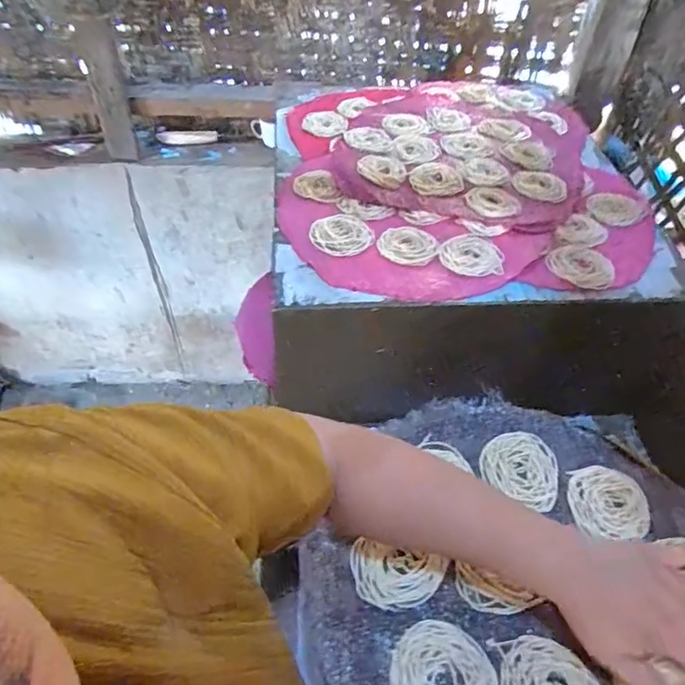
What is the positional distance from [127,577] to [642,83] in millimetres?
1279

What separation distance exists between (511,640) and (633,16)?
45.52 inches

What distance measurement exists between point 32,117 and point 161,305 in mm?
532

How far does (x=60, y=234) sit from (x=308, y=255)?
3.102 ft

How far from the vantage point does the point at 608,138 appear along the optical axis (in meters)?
1.17

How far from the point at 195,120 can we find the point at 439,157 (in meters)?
0.72

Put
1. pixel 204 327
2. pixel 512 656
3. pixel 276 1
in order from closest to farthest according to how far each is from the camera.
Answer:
1. pixel 512 656
2. pixel 276 1
3. pixel 204 327

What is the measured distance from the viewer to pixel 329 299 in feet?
2.06

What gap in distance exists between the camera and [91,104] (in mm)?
1159

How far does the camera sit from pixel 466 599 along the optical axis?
44.1 cm

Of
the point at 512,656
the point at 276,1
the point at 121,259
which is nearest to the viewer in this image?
the point at 512,656

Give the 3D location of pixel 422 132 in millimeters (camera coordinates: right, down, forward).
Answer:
(129, -339, 884)

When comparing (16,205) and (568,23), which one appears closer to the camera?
(568,23)

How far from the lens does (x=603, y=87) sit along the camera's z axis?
117.6 centimetres

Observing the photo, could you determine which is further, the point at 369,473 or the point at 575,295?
the point at 575,295

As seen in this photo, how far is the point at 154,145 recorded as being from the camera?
4.110ft

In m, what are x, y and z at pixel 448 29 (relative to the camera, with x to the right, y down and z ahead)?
(0.225, -0.665, 1.165)

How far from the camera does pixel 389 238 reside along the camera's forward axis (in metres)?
0.70

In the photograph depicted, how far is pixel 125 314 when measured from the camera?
4.974 ft

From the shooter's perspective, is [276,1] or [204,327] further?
[204,327]

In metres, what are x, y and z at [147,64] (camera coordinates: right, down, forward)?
(-0.420, -0.599, 1.175)

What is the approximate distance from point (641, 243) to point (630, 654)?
1.720ft

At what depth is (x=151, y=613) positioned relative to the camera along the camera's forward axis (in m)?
0.27
